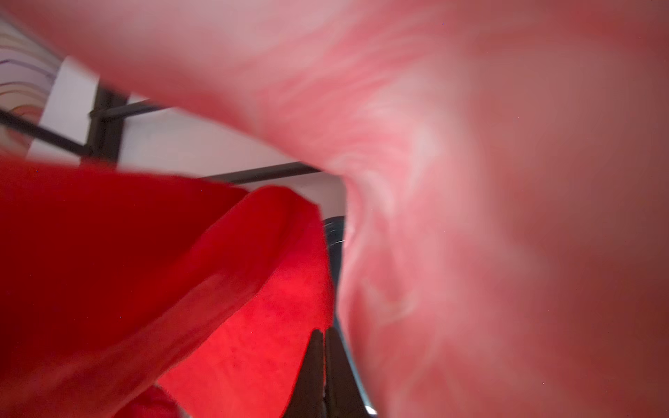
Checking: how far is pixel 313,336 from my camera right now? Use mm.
88 mm
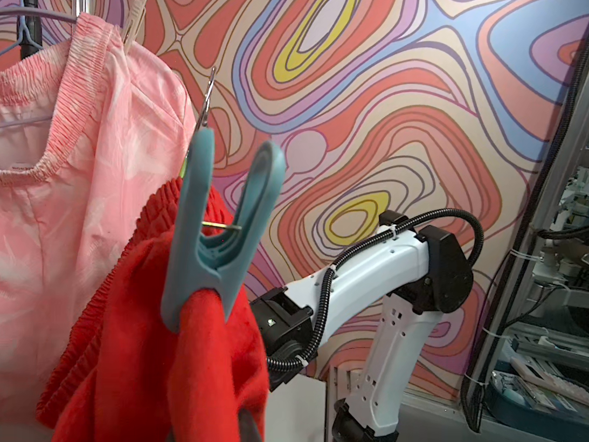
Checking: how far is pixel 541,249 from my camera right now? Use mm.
803 mm
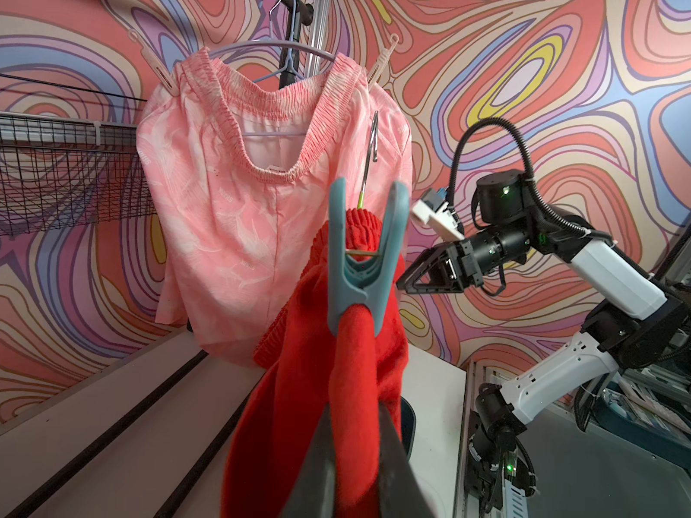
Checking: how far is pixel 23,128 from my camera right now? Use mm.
396 mm
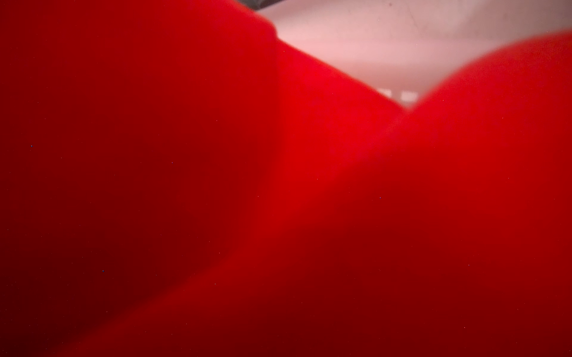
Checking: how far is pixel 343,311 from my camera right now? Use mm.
47 mm
